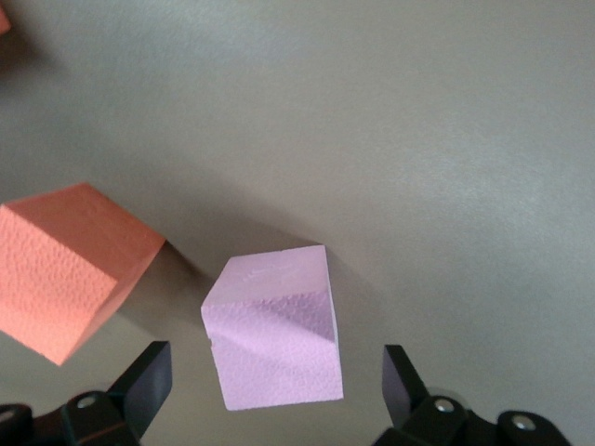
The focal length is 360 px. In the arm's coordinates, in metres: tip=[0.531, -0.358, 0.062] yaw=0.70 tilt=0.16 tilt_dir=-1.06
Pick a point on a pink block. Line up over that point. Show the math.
Pink block: pixel (275, 331)
Going straight down, the gripper lands at: (279, 354)
Gap right in the picture ≈ -0.001 m
Gap up in the picture ≈ 0.013 m
Picture right, in the arm's axes = (cos(yaw), sin(yaw)) = (cos(0.70), sin(0.70)) = (0.765, 0.644)
Picture up, in the arm's axes = (-sin(yaw), cos(yaw)) = (-0.644, 0.765)
Move = gap right × picture right + gap up × picture up = -0.001 × (0.765, 0.644) + 0.013 × (-0.644, 0.765) = (-0.009, 0.009) m
Goal = tip + move = (0.531, -0.358) + (-0.009, 0.009) = (0.522, -0.349) m
Distance to move = √((-0.009)² + 0.009²) = 0.013 m
Lined up before moving (within 0.02 m)? 0.013 < 0.02, so yes
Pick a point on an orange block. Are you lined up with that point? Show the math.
Orange block: pixel (70, 265)
Going straight down, the gripper lands at: (279, 354)
Gap right in the picture ≈ -0.095 m
Gap up in the picture ≈ 0.046 m
Picture right, in the arm's axes = (cos(yaw), sin(yaw)) = (cos(0.70), sin(0.70)) = (0.765, 0.644)
Picture up, in the arm's axes = (-sin(yaw), cos(yaw)) = (-0.644, 0.765)
Move = gap right × picture right + gap up × picture up = -0.095 × (0.765, 0.644) + 0.046 × (-0.644, 0.765) = (-0.102, -0.026) m
Goal = tip + move = (0.531, -0.358) + (-0.102, -0.026) = (0.429, -0.384) m
Distance to move = √((-0.102)² + (-0.026)²) = 0.105 m
Lined up (within 0.02 m)? 0.105 ≥ 0.02, so no
